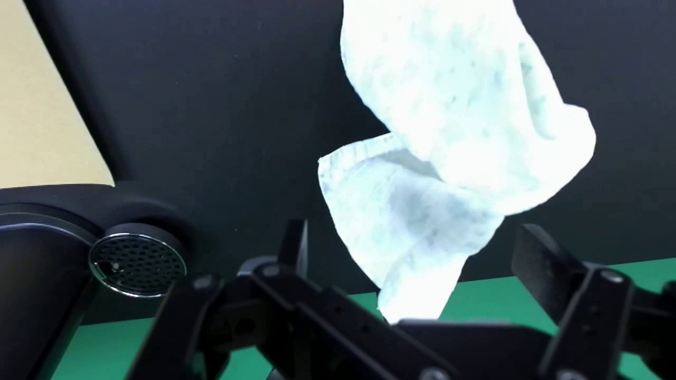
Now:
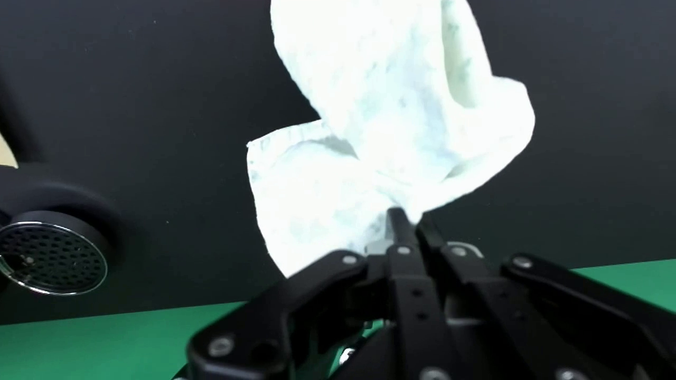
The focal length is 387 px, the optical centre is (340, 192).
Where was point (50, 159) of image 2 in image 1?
[139, 178]
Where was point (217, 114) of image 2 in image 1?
[285, 133]
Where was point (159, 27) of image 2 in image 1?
[239, 60]
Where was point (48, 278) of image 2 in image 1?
[134, 282]
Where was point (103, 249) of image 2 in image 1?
[183, 256]
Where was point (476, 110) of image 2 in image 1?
[547, 136]
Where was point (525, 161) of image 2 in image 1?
hidden
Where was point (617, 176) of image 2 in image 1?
[655, 175]
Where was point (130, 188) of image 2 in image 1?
[205, 200]
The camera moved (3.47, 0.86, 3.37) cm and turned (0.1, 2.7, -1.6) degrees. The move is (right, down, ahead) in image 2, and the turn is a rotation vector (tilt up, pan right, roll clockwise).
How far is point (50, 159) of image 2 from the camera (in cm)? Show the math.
In image 1: (139, 178)
Lens distortion: small
Corrected for the turn = (139, 178) rotated by (-0.1, -2.7, 1.6) degrees = (116, 172)
Shift in x = 116 - 50 = 66 px
Pixels from centre = 116 - 340 = -224 px
Depth = (focal length * move right - pixels from centre * move ahead) / shift = (387 * 3.47 - (-224) * 3.37) / 66 = (1342.89 - (-754.88)) / 66 = 2097.77 / 66 = 31.8 cm
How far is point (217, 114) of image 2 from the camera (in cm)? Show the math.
In image 1: (285, 133)
Lens distortion: small
Corrected for the turn = (285, 133) rotated by (-0.1, -2.7, 1.6) degrees = (268, 131)
Shift in x = 268 - 217 = 51 px
Pixels from centre = 268 - 340 = -72 px
Depth = (focal length * move right - pixels from centre * move ahead) / shift = (387 * 3.47 - (-72) * 3.37) / 51 = (1342.89 - (-242.64)) / 51 = 1585.53 / 51 = 31.1 cm
